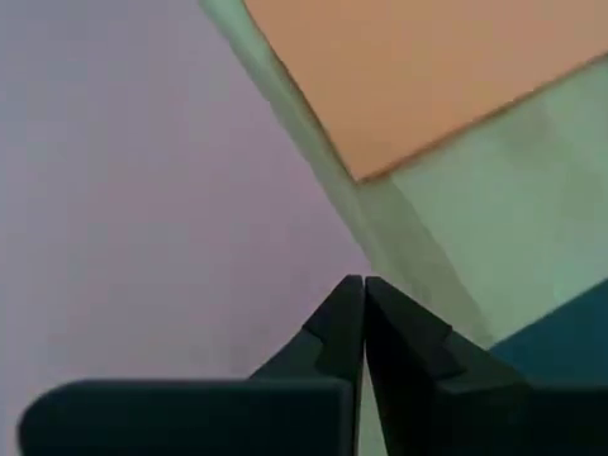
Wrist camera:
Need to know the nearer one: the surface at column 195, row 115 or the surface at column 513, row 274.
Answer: surface at column 513, row 274
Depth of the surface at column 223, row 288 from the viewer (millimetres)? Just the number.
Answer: 138
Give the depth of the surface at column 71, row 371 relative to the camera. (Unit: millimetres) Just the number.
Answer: 136
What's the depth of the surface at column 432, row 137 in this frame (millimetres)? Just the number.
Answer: 144
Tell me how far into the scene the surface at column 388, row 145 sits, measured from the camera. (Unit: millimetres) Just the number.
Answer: 146
